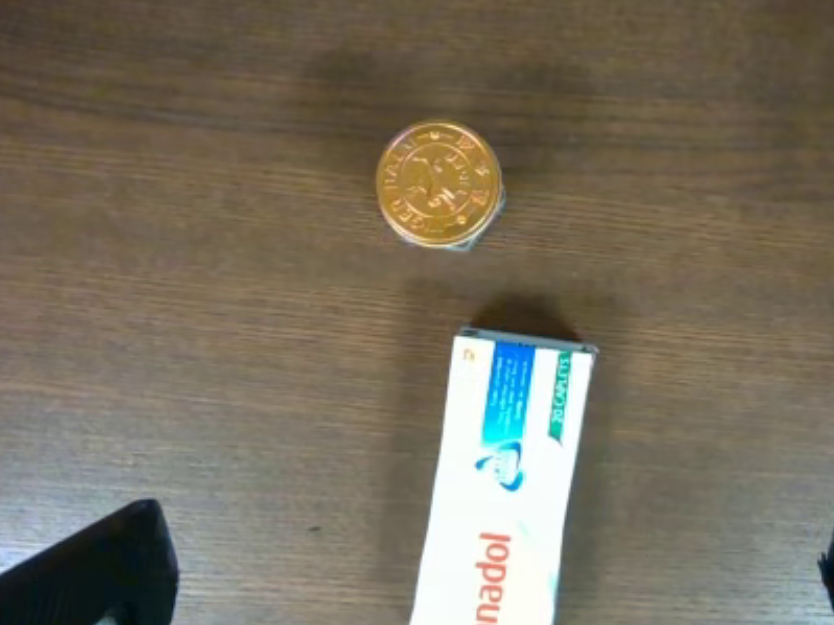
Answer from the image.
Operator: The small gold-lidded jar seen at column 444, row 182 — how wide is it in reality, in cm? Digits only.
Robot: 4.0
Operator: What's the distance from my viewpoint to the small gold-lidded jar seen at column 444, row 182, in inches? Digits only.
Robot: 8.4
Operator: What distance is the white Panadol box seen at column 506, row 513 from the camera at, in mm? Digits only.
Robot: 231
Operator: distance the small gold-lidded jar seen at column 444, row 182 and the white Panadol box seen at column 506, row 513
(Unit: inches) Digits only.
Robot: 4.4
